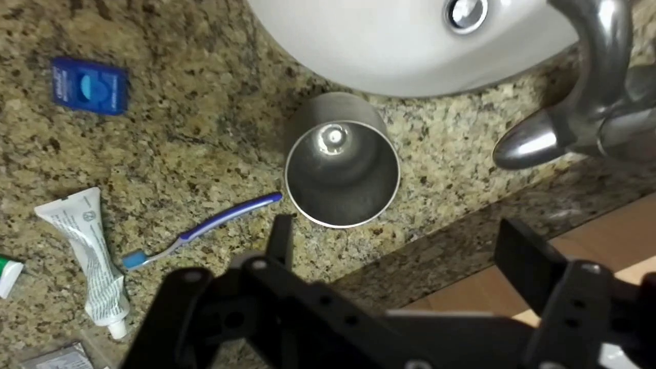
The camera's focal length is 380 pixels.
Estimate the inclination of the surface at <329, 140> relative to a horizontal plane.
Roughly 14°
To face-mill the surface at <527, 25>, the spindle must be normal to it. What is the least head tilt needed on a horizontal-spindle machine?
Roughly 80°
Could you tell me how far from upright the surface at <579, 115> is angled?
Roughly 18°
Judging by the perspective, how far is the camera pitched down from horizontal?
Roughly 67°
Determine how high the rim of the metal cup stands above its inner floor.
Roughly 9.5 centimetres
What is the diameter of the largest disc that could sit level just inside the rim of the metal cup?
Roughly 7.5 centimetres
